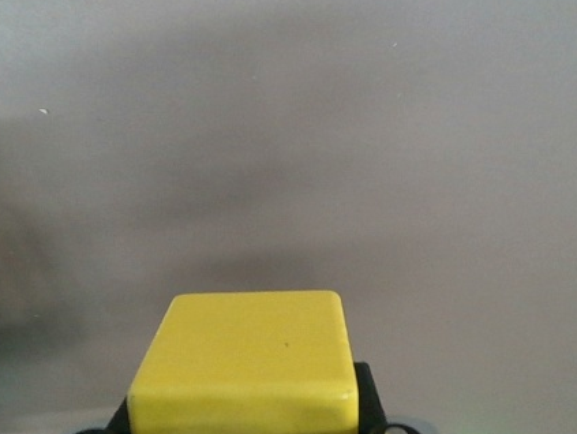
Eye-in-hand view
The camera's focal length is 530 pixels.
Ranking point 142,280 and the block located at 248,391 by depth, the farther comes out as point 142,280.
Looking through the camera, point 93,335 is about 57.4cm away.
Of point 199,163 and point 168,397, nearest the camera position is point 168,397.
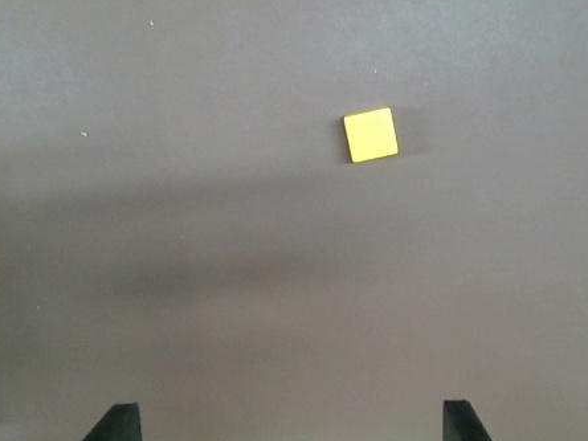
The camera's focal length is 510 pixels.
Ranking the block located at 370,135 and point 53,207 by depth, the farther comes out as point 53,207.
Looking through the camera, point 147,281 is about 65.3cm away.
Of point 152,290 and point 465,96, nearest the camera position is point 465,96.
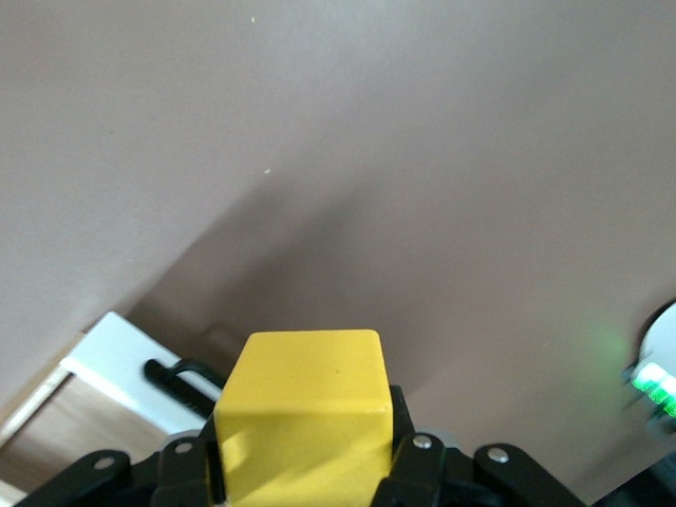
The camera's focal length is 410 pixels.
Ranking point 67,237 and the yellow block located at 306,412 by depth, the farther comes out as point 67,237.
Looking through the camera, point 36,254 is about 46.9cm away.
Of point 488,433 and point 659,94, nearest the camera position is point 659,94.
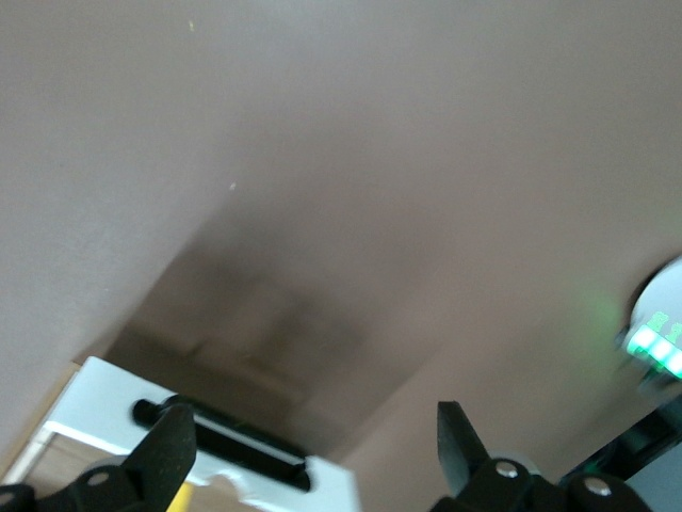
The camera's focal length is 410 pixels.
Ranking point 639,261 and the handle located at 229,438 by depth, the farther comes out as point 639,261.
Looking through the camera, point 231,243 is about 46.3cm away.
